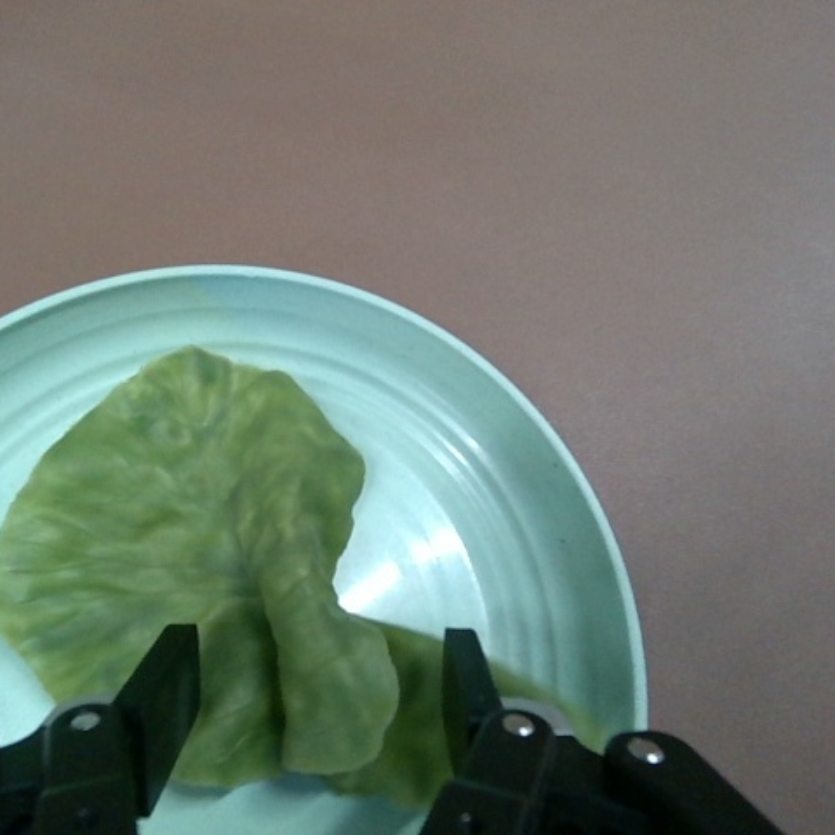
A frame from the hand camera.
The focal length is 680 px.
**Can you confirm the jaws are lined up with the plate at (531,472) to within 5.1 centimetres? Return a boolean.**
False

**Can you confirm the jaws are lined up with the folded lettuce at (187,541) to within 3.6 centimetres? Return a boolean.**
False

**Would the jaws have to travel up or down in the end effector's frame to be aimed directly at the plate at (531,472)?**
Up

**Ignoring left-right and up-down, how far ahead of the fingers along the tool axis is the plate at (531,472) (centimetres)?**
1.0 centimetres

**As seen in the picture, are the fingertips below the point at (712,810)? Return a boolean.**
False

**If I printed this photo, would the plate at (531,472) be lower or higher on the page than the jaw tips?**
Higher

